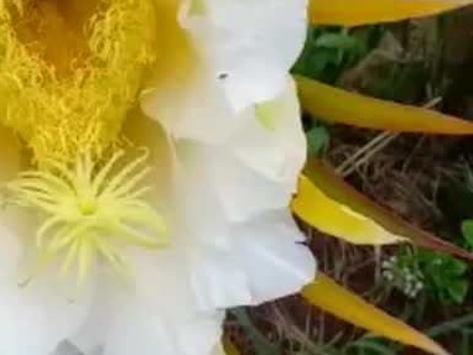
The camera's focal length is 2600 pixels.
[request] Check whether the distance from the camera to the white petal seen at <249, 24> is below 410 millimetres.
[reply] No.
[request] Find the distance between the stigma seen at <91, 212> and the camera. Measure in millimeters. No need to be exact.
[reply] Somewhere near 877 millimetres.
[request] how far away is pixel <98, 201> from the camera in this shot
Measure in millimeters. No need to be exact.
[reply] It's 886 millimetres away.
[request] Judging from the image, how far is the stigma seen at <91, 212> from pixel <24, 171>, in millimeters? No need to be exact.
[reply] Best guess: 61 millimetres.
